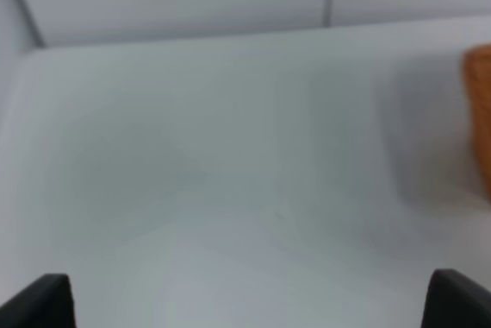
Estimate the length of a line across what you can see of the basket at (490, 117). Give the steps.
Physical size ≈ 14.8 cm
Edges: (484, 45), (484, 185)
Apparent size = 185 - 45 = 140 px
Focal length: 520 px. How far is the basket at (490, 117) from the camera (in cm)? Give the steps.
Depth = focal length * physical size / apparent size = 520 * 14.8 / 140 = 55.0 cm
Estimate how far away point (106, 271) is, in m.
0.522
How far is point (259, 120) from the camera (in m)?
0.617
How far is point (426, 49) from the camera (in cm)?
65.7
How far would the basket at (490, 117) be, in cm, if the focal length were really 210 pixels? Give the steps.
Depth = focal length * physical size / apparent size = 210 * 14.8 / 140 = 22.2 cm
